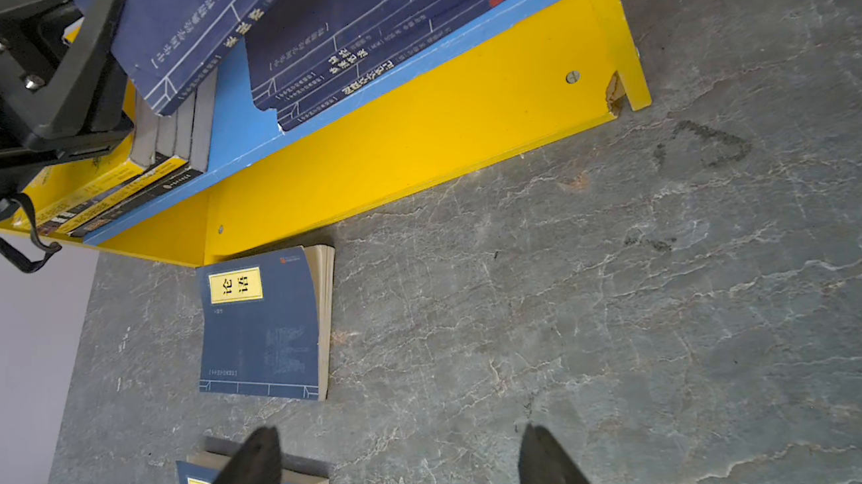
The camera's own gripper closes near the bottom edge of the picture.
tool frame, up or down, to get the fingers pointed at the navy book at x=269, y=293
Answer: Down.
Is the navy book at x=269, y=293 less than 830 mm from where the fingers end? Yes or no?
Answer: Yes.
